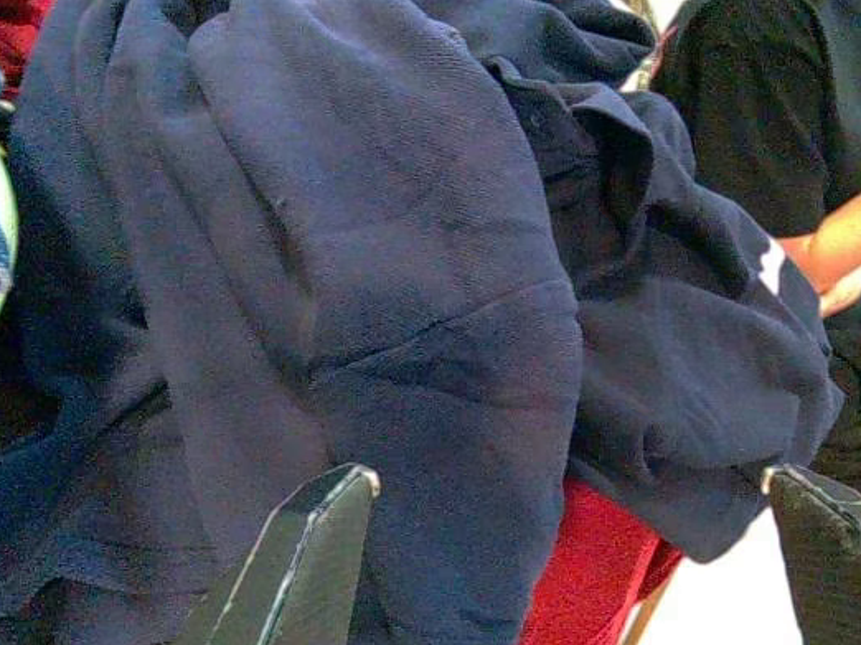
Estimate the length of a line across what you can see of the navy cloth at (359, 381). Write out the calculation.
True size ≈ 33.3 cm
Opposite edges: (33, 381), (828, 381)
Apparent size = 828 - 33 = 795 px
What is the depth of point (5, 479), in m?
0.19
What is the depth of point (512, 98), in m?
0.24
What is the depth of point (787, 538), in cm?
10.5
